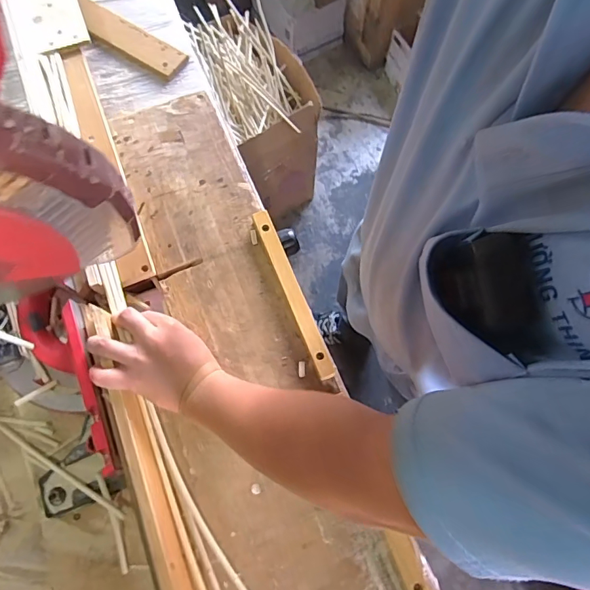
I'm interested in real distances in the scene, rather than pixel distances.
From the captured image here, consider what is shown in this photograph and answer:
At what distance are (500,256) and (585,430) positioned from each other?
9.1cm

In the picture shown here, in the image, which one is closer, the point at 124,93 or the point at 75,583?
the point at 75,583

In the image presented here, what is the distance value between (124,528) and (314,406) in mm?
371

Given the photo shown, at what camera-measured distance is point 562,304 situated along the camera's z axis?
0.202 metres

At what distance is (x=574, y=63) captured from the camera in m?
0.189

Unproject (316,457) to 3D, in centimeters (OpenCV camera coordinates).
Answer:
(1.4, 10.7, 28.7)

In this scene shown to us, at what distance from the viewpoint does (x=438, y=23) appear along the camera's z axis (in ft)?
0.914

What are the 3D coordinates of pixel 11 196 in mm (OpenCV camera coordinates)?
(-197, -68, 304)

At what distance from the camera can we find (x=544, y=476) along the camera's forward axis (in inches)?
7.57

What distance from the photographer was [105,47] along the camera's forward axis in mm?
802

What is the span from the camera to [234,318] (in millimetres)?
536

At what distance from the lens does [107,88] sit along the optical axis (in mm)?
786

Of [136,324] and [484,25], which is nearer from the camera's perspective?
[484,25]

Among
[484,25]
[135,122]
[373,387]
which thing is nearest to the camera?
[484,25]

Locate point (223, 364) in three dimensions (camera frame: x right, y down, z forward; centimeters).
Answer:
(-8.3, 8.2, 51.3)

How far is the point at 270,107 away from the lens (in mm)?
1186

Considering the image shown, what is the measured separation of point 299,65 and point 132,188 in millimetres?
805

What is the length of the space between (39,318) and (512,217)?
53.0cm

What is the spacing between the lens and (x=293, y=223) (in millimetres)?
1569

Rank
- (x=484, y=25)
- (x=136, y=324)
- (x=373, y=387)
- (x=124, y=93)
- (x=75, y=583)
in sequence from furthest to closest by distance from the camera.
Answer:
1. (x=373, y=387)
2. (x=124, y=93)
3. (x=75, y=583)
4. (x=136, y=324)
5. (x=484, y=25)

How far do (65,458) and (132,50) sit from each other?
0.698 m

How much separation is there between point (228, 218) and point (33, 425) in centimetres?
38.2

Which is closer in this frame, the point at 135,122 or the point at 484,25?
the point at 484,25
